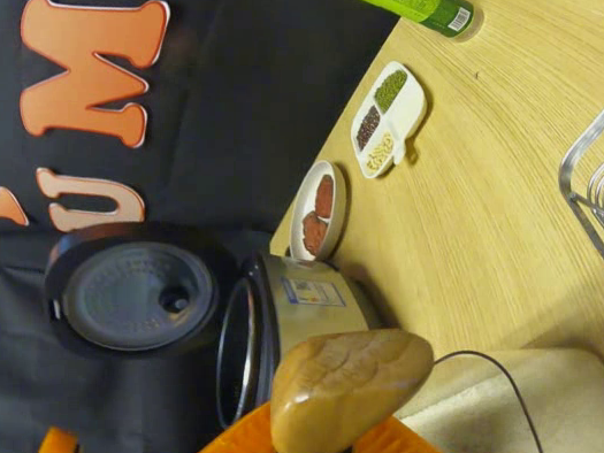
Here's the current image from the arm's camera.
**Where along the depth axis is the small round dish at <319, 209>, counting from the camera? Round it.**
69 cm

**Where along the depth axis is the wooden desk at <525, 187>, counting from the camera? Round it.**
27 cm

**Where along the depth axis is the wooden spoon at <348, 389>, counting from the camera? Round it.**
8 cm

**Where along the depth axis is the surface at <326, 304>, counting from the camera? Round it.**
37 cm

